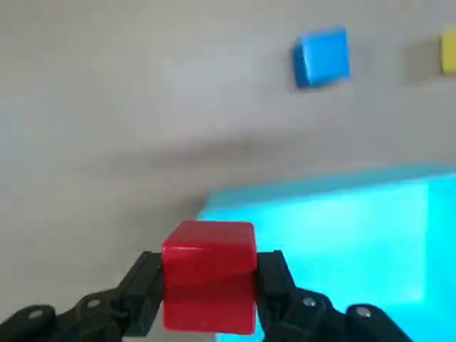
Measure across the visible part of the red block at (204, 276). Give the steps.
Real span ~ 4.1 cm
Edges: (163, 275), (253, 278)
Span in the image = sqrt((253 - 163)**2 + (278 - 275)**2) = 90 px
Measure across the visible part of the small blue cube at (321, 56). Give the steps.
Real span ~ 6.3 cm
Edges: (293, 60), (348, 54)
Span in the image = sqrt((348 - 293)**2 + (60 - 54)**2) = 55 px
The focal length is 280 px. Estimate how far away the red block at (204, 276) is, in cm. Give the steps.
Distance from the camera = focal length * real span / span in the image = 280 * 4.1 / 90 = 12.8 cm
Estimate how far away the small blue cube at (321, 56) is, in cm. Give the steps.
Distance from the camera = focal length * real span / span in the image = 280 * 6.3 / 55 = 32.1 cm
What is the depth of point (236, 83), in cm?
34.2
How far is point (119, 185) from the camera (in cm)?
36.7
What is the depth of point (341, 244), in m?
0.394
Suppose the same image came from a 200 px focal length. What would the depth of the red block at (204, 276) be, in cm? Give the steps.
Distance from the camera = focal length * real span / span in the image = 200 * 4.1 / 90 = 9.1 cm
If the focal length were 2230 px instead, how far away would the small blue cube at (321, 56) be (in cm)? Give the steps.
Distance from the camera = focal length * real span / span in the image = 2230 * 6.3 / 55 = 255.4 cm
